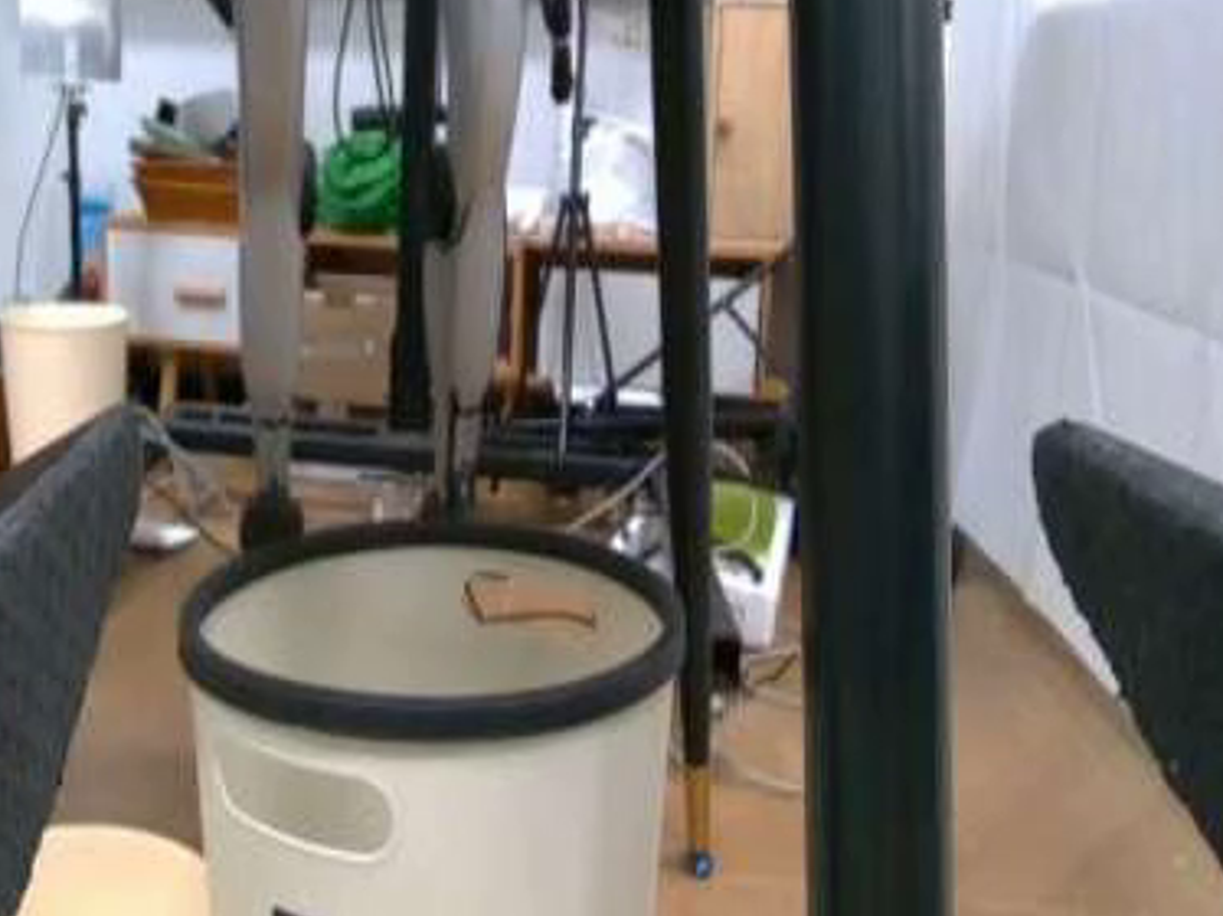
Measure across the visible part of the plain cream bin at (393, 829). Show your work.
Actual size ≈ 18.9 cm
Endpoints: (204, 829), (658, 829)
Size in pixels = 658 - 204 = 454 px
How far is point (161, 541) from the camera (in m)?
1.867
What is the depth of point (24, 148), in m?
2.748
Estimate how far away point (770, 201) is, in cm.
221.7
